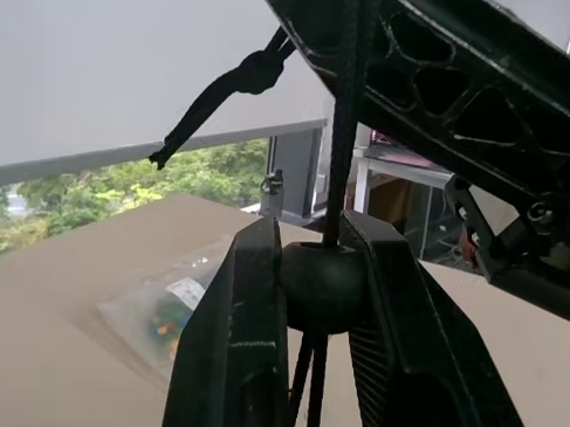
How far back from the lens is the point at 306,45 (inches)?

Its depth is about 2.8in.

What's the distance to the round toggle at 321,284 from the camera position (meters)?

Its depth is about 0.076m.

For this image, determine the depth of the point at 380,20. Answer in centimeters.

Roughly 6.9cm from the viewpoint.

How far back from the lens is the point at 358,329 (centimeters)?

Estimated at 8.1cm.

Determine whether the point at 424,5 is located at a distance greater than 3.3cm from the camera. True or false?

True.

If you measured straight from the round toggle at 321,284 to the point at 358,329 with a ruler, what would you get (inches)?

Around 0.5in.

